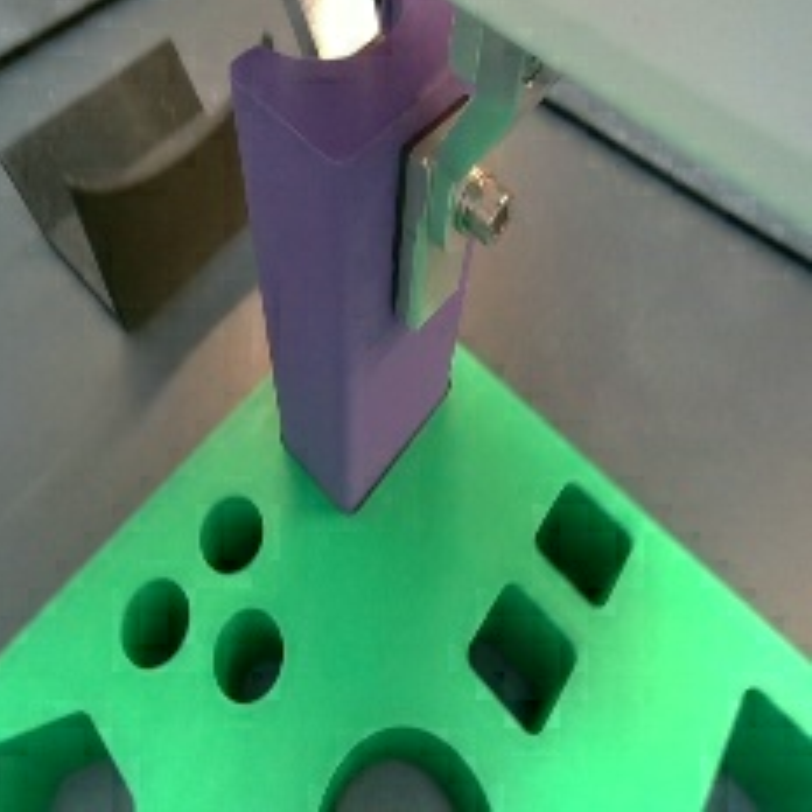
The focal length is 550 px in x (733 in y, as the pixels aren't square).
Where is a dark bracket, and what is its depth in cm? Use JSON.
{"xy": [134, 183], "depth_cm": 25.6}
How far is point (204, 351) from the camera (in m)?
0.287
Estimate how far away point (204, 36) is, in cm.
42.0
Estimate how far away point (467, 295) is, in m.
0.304
